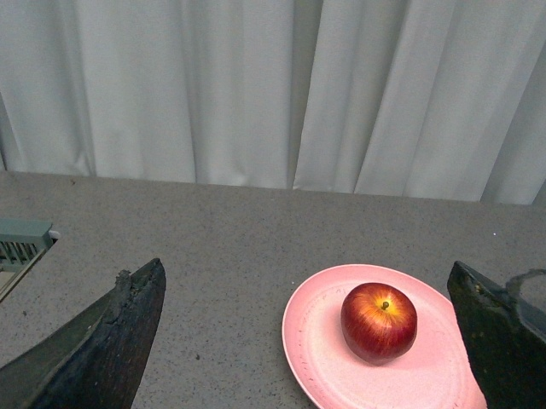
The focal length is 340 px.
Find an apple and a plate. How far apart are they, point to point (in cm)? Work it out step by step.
Apple: pixel (378, 321), depth ≈ 34.2 cm
Plate: pixel (315, 341), depth ≈ 39.3 cm
Gap across the image ≈ 6.9 cm
Depth gap = 39.3 - 34.2 = 5.1 cm
Total distance = √(gap across the image² + depth gap²) = √(6.9² + 5.1²) = 8.6 cm
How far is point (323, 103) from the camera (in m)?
0.592
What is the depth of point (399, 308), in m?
0.353
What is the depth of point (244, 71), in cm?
57.4
